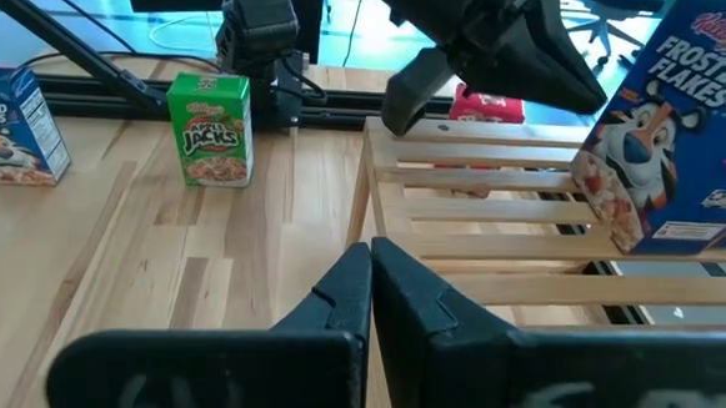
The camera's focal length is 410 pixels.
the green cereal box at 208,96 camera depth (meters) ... 0.388
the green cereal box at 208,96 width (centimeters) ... 7.6
